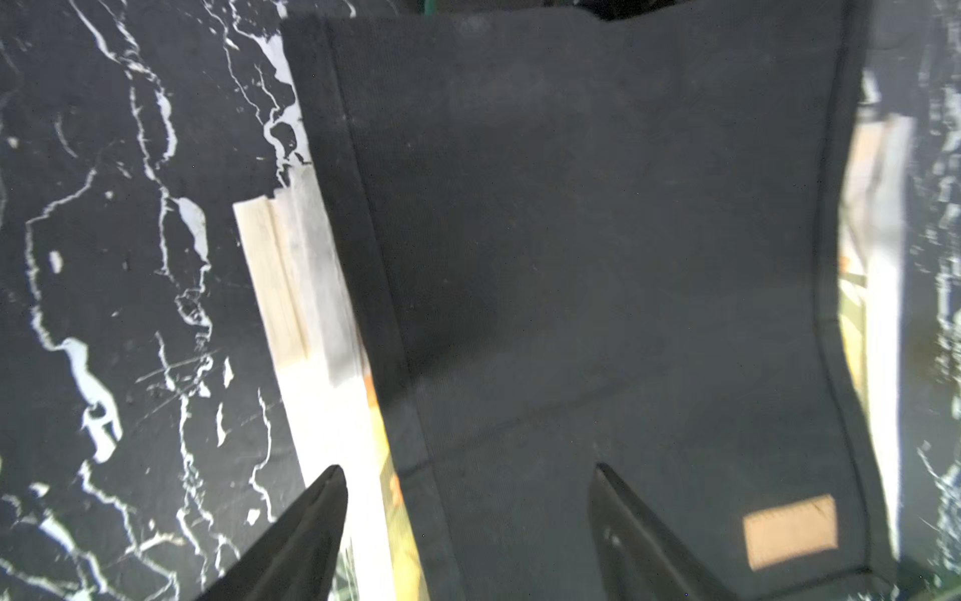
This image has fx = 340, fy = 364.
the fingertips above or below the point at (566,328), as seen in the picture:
Below.
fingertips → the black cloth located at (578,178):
117 mm.
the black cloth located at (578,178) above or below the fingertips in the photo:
Above.
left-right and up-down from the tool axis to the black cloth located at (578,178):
Right by 46 mm, up by 64 mm.
